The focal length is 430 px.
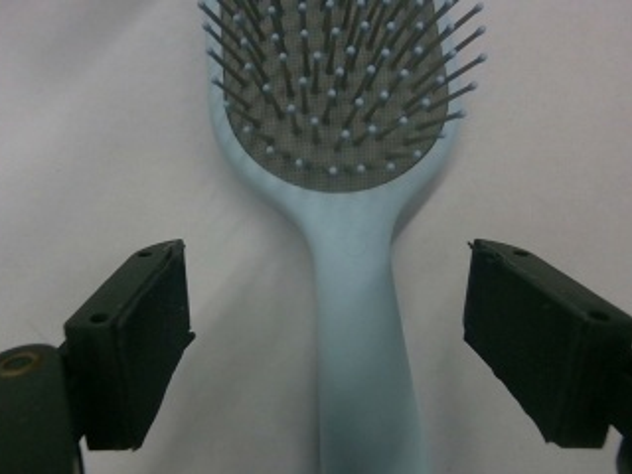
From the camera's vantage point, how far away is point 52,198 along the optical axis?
0.131 meters

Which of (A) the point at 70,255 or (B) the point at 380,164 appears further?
(A) the point at 70,255

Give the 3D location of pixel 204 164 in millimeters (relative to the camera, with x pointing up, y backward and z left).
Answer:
(23, -135, 36)

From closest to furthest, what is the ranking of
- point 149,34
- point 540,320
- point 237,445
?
1. point 540,320
2. point 237,445
3. point 149,34

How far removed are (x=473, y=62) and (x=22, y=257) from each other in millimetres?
157

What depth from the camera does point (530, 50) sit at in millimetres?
148

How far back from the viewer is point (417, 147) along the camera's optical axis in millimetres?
95

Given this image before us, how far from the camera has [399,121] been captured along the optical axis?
93 mm

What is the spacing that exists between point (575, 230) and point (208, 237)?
0.377 ft

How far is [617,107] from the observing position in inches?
5.74

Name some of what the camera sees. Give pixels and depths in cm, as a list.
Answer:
- handle (360,334): 10.9 cm

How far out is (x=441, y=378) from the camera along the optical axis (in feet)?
0.419

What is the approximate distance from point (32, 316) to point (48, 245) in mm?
22

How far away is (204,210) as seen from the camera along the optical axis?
0.133m

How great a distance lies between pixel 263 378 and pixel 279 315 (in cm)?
1.9

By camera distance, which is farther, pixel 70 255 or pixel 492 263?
pixel 70 255

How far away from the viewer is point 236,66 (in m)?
0.094

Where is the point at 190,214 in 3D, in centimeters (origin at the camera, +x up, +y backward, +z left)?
(0.7, -13.2, 3.9)
